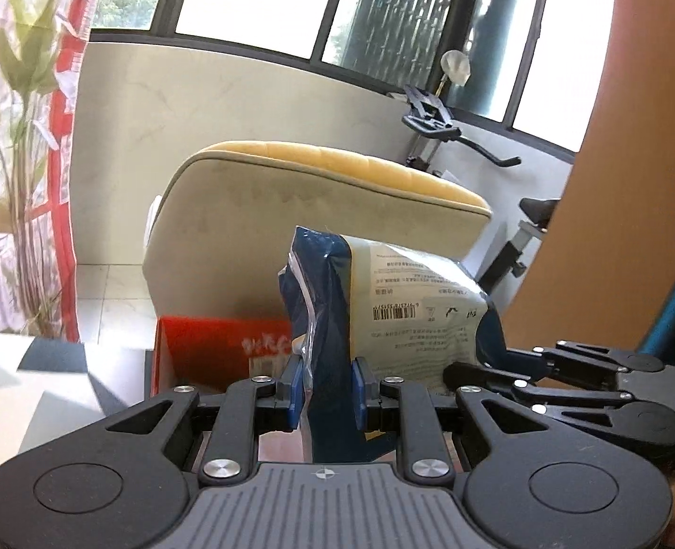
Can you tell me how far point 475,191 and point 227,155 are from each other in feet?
4.578

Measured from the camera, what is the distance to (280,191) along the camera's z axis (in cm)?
31.6

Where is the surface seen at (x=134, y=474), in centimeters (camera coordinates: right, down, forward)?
(-3.8, 3.8, 5.1)

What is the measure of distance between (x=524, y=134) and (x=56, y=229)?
173.9cm

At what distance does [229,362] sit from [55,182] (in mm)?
527

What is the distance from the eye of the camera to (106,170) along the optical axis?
1.213 meters

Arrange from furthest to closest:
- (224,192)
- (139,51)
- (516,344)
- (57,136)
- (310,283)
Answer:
1. (139,51)
2. (516,344)
3. (57,136)
4. (224,192)
5. (310,283)

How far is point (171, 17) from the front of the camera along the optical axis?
3.600ft

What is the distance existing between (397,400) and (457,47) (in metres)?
2.177

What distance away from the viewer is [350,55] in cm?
155.5

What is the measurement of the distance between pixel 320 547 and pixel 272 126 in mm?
1596

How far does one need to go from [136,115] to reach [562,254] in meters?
1.502

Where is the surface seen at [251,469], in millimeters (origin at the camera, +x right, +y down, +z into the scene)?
(-16, 37, 59)

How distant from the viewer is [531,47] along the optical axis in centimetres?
125.3

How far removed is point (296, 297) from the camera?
0.162 m

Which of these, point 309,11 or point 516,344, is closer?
point 516,344

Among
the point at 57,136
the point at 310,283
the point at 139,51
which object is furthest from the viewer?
the point at 139,51

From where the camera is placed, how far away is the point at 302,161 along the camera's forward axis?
0.305 metres

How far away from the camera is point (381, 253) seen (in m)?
0.161

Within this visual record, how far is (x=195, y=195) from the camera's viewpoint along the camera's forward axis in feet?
1.026

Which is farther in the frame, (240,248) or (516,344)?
(516,344)

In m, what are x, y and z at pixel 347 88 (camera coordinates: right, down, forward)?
(0.054, -0.878, 1.510)

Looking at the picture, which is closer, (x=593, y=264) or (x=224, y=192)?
(x=224, y=192)
